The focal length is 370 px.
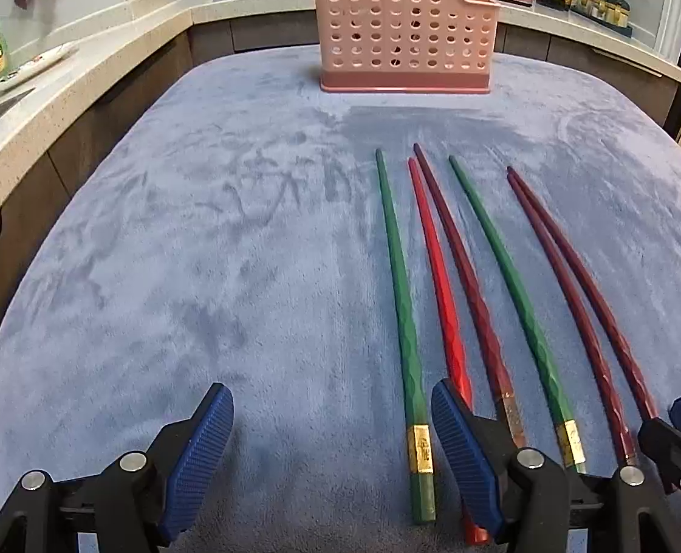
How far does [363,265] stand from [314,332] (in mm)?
47

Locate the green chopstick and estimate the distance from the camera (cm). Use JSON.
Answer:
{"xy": [402, 312], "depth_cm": 17.3}

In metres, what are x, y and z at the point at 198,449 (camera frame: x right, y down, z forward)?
(-0.037, 0.045, 0.086)

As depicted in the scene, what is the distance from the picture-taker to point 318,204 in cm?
23.0

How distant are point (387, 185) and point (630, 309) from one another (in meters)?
0.17

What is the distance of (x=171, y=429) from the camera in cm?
8.8

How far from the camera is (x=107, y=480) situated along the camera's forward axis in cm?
6.2

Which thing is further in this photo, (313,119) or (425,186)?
(313,119)

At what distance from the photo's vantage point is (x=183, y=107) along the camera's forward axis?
0.35 m

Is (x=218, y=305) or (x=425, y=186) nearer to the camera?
(x=218, y=305)

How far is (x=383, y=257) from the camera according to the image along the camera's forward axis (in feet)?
0.65

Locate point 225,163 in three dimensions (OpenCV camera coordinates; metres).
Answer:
(-0.088, -0.087, 0.268)

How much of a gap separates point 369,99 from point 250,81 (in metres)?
0.15

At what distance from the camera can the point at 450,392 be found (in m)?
0.11

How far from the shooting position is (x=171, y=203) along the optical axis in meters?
0.24

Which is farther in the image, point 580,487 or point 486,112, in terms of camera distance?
point 486,112

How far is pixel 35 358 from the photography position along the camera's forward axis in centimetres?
15.9

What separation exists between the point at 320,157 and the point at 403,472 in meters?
0.21
